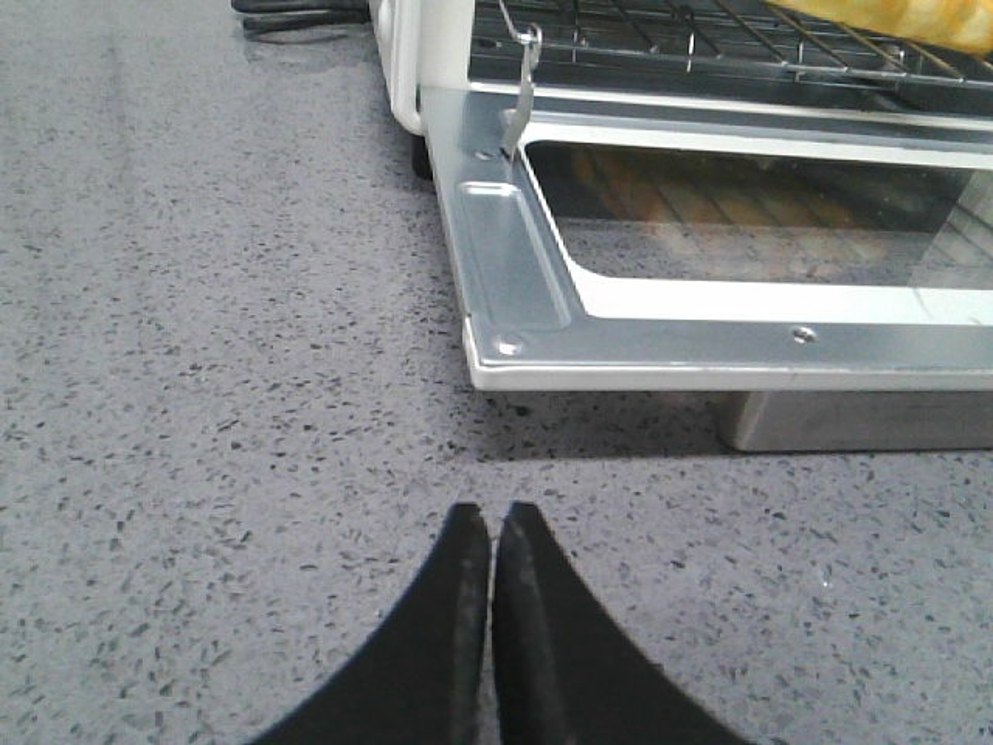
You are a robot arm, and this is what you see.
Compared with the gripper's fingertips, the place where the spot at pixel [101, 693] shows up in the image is lower.
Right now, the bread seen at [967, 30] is 290 millimetres from the gripper tips.
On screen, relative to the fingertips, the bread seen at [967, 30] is higher.
